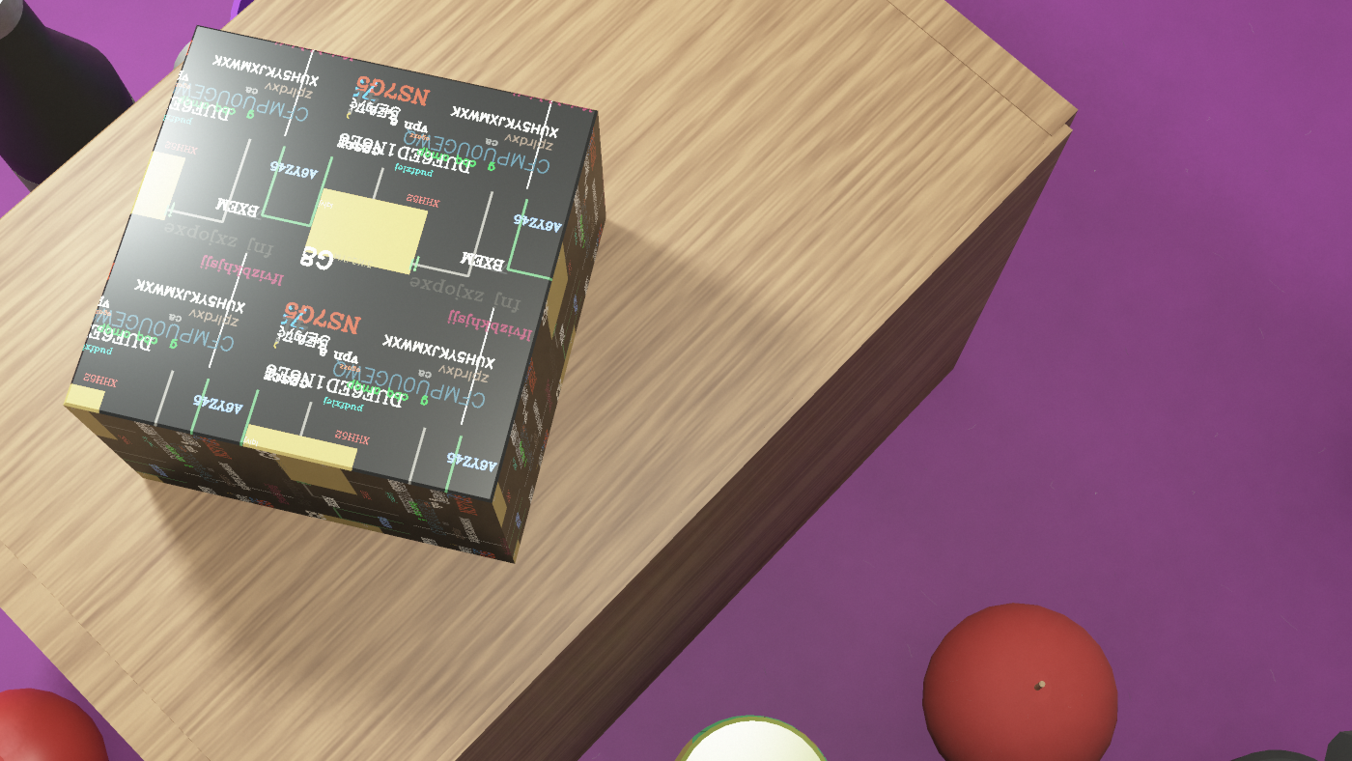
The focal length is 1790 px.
**Question:** Checking: how far is the spot at <509, 527> from the spot at <963, 90>? Answer in m.
**Answer:** 0.224

**Question:** Checking: how far is the box at <348, 293> from the spot at <583, 328>? Answer in m.
**Answer:** 0.105

**Question:** Checking: how far is the spot at <954, 376> from the spot at <1311, 715>? Answer in m.
**Answer:** 0.224

**Question:** Checking: how far is the spot at <502, 298> from the spot at <710, 496>? Answer in m.
**Answer:** 0.109

**Question:** what is distance of the box at <348, 293> to the camera
Answer in m.
**Answer:** 0.507

